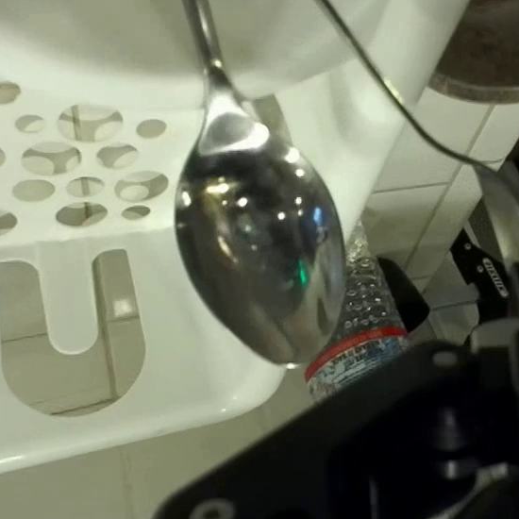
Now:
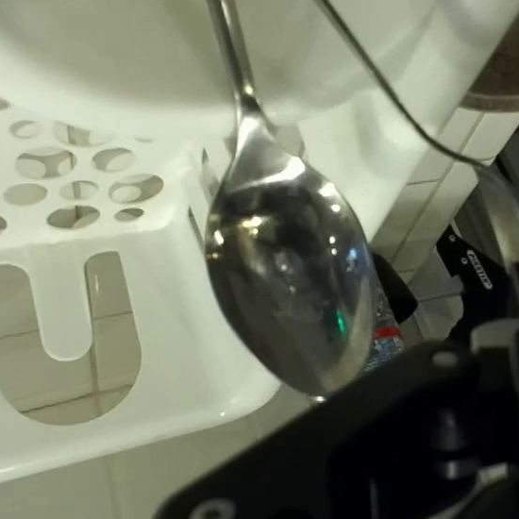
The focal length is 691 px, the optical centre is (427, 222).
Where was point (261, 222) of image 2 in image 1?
[228, 188]
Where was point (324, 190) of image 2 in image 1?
[289, 156]
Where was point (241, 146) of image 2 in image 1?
[210, 116]
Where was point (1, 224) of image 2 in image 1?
[12, 220]
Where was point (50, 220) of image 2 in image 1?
[59, 217]
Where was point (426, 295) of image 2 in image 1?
[440, 303]
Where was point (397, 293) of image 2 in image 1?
[408, 298]
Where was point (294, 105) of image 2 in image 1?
[264, 78]
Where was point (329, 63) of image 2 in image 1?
[300, 31]
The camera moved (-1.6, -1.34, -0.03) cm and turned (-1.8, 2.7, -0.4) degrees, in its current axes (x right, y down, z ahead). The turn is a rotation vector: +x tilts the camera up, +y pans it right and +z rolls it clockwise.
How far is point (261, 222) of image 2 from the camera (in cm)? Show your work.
Match in image 1: (228, 188)
Lens distortion: small
Without the rotation = (228, 188) rotated by (1.8, -2.7, 0.4) degrees = (192, 164)
Parallax in x = 192 - 261 = -69 px
Pixels from centre = 192 - 427 = -235 px
Depth = (focal length * move right - pixels from centre * move ahead) / parallax = (691 * (-1.6) - (-235) * (-0.03)) / (-69) = (-1105.6 - 7.05) / (-69) = -1112.65 / (-69) = 16.1 cm
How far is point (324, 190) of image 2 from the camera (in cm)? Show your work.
Match in image 1: (289, 156)
Lens distortion: small
Without the rotation = (289, 156) rotated by (1.8, -2.7, 0.4) degrees = (255, 132)
Parallax in x = 255 - 324 = -69 px
Pixels from centre = 255 - 427 = -172 px
Depth = (focal length * move right - pixels from centre * move ahead) / parallax = (691 * (-1.6) - (-172) * (-0.03)) / (-69) = (-1105.6 - 5.16) / (-69) = -1110.76 / (-69) = 16.1 cm
